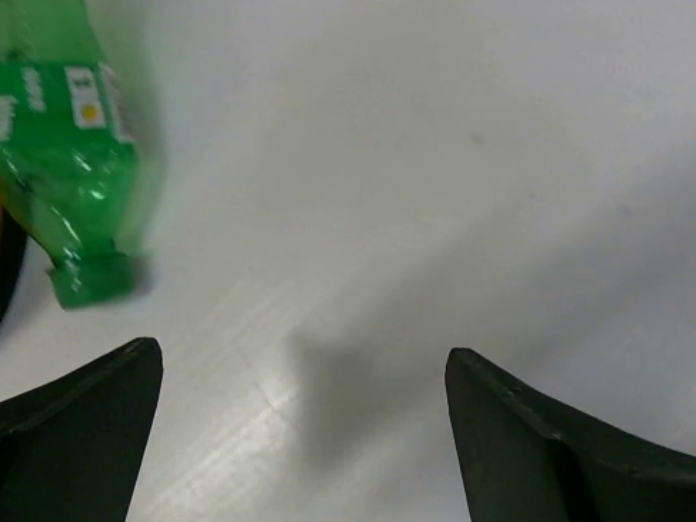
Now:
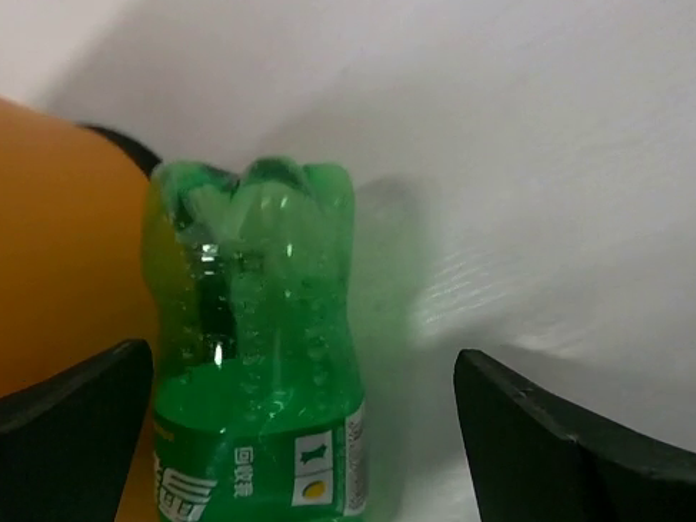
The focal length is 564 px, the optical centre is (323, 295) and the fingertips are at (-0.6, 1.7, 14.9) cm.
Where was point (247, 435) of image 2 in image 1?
[31, 60]
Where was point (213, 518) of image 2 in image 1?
[21, 131]
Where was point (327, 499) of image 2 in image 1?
[102, 123]
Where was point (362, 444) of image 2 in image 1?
[121, 96]
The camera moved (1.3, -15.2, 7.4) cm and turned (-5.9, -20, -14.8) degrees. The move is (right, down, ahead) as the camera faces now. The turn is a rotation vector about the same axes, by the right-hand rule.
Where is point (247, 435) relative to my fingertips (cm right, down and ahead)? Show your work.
Match in image 1: (31, 60)
Lens distortion: small
Corrected for the turn = (31, 60) rotated by (5.9, 20, 14.8) degrees = (311, -27)
Shift in y = -27 − 435 = -462 px
Pixels from centre = -27 − 295 = -322 px
Depth = (focal length × move down − pixels from centre × move ahead) ÷ shift = (564 × (-15.2) − (-322) × 7.4) ÷ (-462) = (-8572.8 − (-2382.8)) ÷ (-462) = -6190 ÷ (-462) = 13.4 cm
Right of the camera = (x − centre x) × depth ÷ focal length = (247 − 323) × 13.4 ÷ 564 = -1.8 cm
Down from the camera = (y − centre y) × depth ÷ focal length = (435 − 295) × 13.4 ÷ 564 = 3.3 cm
From the fingertips = (right, down, depth) − fingertips = (-1.8, 3.3, 13.4) − (-0.6, 1.7, 14.9) = (-1.2, 1.6, -1.5) cm
Between the fingers? yes
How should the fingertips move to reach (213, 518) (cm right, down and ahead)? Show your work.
Match in image 1: (21, 131)
Lens distortion: small
Corrected for the turn = (21, 131) rotated by (5.9, 20, 14.8) degrees = (287, 42)
Shift in y = 42 − 518 = -476 px
Pixels from centre = 42 − 295 = -253 px
Depth = (focal length × move down − pixels from centre × move ahead) ÷ shift = (564 × (-15.2) − (-253) × 7.4) ÷ (-476) = (-8572.8 − (-1872.2)) ÷ (-476) = -6700.6 ÷ (-476) = 14.1 cm
Right of the camera = (x − centre x) × depth ÷ focal length = (213 − 323) × 14.1 ÷ 564 = -2.8 cm
Down from the camera = (y − centre y) × depth ÷ focal length = (518 − 295) × 14.1 ÷ 564 = 5.6 cm
From the fingertips = (right, down, depth) − fingertips = (-2.8, 5.6, 14.1) − (-0.6, 1.7, 14.9) = (-2.2, 3.9, -0.8) cm
Between the fingers? no
